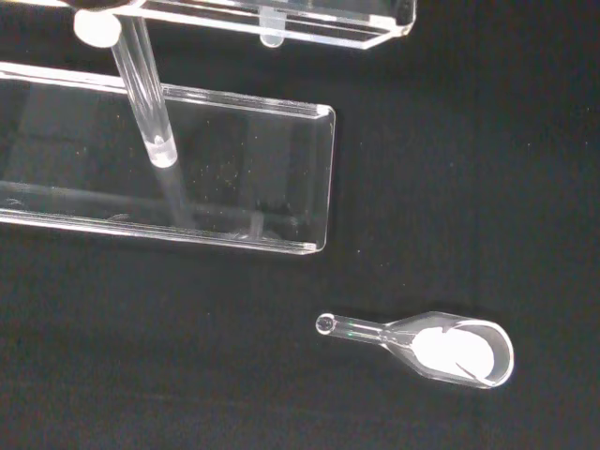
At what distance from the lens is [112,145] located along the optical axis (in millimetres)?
340

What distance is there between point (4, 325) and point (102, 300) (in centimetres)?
5.0

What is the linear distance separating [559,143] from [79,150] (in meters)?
0.298

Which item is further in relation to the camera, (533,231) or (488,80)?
(488,80)

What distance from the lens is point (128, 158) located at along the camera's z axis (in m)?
0.338

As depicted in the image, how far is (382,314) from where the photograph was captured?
12.73 inches

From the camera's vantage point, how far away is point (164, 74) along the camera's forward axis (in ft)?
1.181

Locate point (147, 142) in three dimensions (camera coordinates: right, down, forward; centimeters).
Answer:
(-8.3, -4.5, 30.9)

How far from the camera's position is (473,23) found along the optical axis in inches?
15.68

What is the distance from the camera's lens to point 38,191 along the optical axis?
32.6cm

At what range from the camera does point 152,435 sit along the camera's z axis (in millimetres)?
290

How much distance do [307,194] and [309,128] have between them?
0.045m

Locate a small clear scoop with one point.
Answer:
[441,348]

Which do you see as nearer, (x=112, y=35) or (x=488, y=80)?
(x=112, y=35)

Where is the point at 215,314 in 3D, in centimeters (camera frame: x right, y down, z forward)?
(-4.8, 4.9, 31.4)

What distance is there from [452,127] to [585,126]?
3.55 inches

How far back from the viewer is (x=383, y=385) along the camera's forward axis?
0.310 metres

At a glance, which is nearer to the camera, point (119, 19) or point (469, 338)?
point (119, 19)
